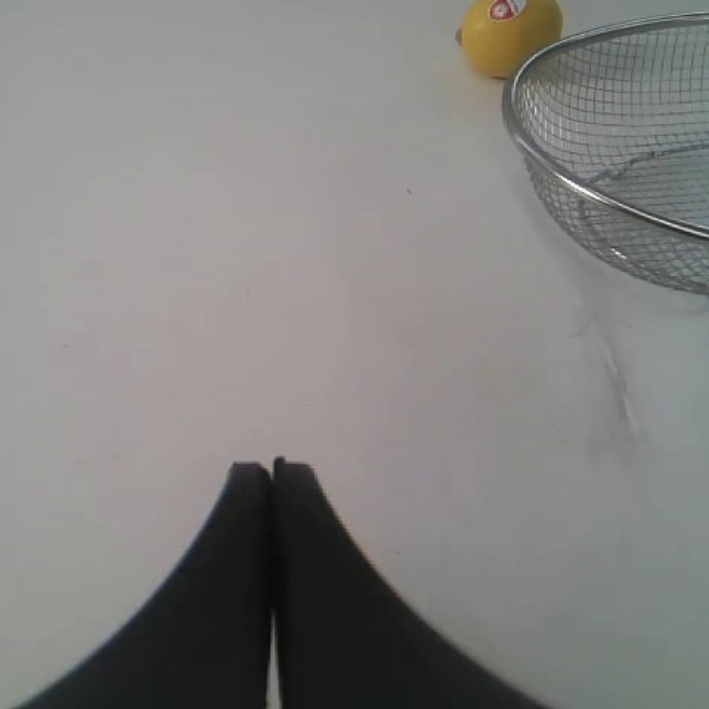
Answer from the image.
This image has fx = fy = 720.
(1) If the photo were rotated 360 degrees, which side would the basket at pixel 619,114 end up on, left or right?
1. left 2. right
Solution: 2
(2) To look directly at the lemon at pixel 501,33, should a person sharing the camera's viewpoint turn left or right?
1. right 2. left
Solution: 1
